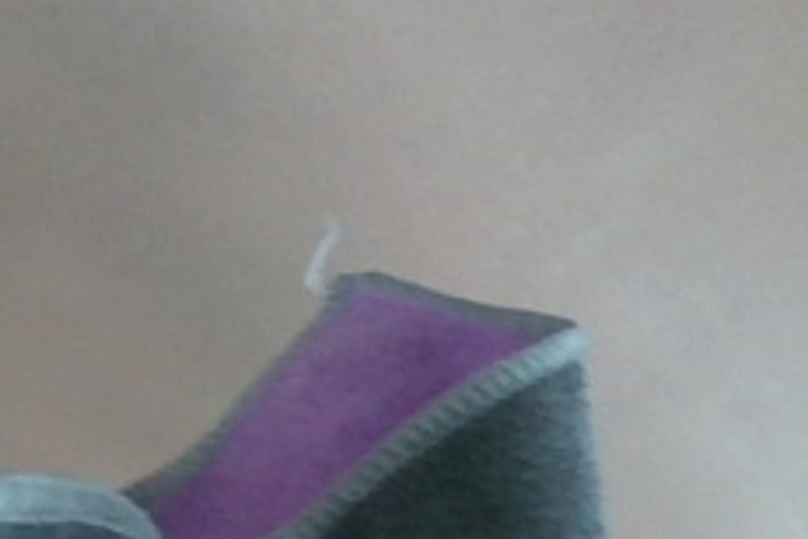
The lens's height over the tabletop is 43 cm.
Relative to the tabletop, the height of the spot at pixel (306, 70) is 0 cm.
